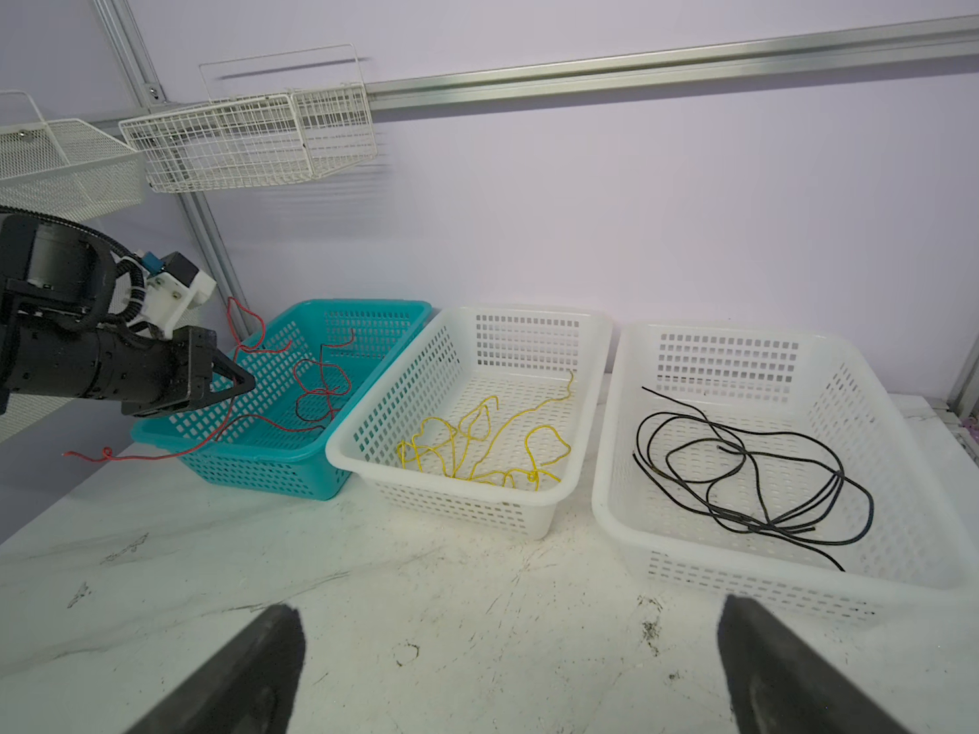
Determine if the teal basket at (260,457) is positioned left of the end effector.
yes
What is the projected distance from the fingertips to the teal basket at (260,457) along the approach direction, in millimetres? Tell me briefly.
Approximately 312 mm.
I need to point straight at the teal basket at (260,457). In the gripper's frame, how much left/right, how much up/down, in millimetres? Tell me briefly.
It's 249 mm left and 195 mm down.
